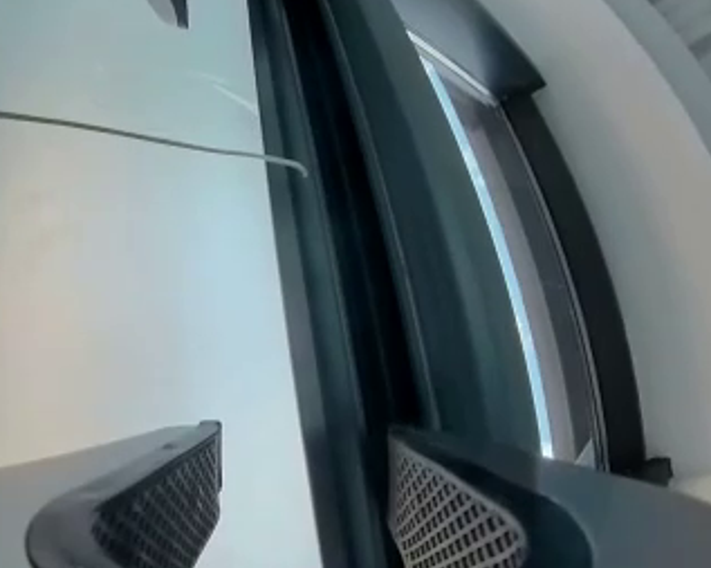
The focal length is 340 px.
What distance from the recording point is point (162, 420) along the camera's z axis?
0.430 ft

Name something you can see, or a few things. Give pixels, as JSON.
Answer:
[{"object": "bar", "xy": [301, 205]}]

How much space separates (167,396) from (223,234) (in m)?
0.091

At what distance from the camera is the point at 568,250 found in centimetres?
67.8

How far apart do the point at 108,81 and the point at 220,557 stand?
27.0cm

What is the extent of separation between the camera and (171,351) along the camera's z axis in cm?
14.3

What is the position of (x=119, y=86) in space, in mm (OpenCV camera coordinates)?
(-139, -120, 153)

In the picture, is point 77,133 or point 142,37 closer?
point 77,133

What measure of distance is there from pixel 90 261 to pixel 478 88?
0.805 meters

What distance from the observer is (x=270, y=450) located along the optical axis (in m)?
0.162

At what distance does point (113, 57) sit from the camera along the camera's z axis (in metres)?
0.154

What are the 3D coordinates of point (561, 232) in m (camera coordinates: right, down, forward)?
(0.445, -0.104, 0.686)

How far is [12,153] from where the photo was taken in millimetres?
107

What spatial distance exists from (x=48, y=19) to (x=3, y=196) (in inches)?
5.47

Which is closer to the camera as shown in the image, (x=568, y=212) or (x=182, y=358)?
(x=182, y=358)

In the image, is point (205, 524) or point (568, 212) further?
point (568, 212)

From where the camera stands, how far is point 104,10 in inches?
6.05

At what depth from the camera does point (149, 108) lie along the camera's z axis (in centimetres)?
16.4
